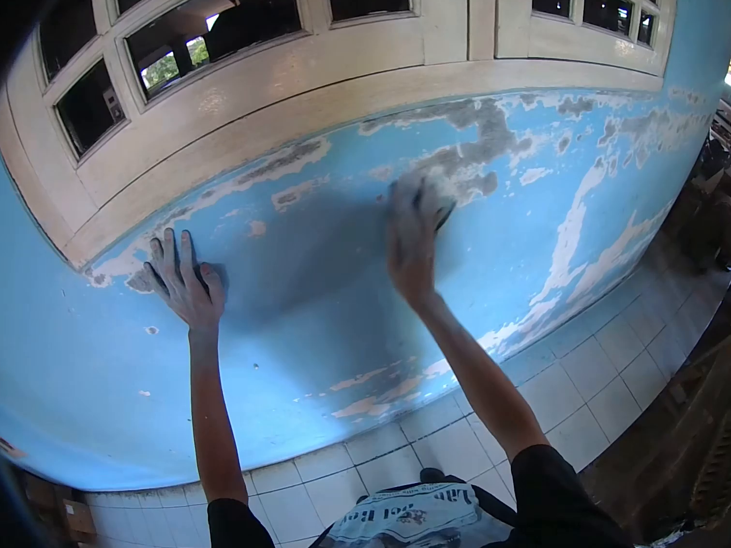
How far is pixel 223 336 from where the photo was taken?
18.50 inches

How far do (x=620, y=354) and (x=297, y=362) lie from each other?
1751 mm

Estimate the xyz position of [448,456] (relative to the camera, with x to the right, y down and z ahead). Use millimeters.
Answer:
(364, 884, 1199)

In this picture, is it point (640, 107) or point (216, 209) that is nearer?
point (216, 209)

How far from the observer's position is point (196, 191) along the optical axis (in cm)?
28.1

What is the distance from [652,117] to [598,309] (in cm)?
143.7

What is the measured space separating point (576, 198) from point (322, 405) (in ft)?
3.045

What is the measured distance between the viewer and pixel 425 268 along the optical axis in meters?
0.395

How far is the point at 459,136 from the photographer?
0.341 m

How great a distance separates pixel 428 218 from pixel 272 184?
7.94 inches

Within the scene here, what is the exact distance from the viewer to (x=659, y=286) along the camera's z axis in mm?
1476

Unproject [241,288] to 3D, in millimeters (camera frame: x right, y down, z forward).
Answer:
(-182, 21, 408)

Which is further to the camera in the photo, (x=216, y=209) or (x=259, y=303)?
(x=259, y=303)

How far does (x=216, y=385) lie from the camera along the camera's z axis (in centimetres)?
36.9

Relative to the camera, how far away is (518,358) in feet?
4.592

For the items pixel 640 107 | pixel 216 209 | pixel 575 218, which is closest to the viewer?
pixel 216 209

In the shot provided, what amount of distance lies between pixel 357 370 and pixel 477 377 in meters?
0.460

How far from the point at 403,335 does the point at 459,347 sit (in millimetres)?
343

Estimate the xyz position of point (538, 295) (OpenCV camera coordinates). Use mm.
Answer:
(568, 73, 866)

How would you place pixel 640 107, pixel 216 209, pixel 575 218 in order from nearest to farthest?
pixel 216 209 → pixel 640 107 → pixel 575 218

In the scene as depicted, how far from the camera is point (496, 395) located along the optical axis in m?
0.340

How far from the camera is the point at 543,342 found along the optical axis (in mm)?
1453
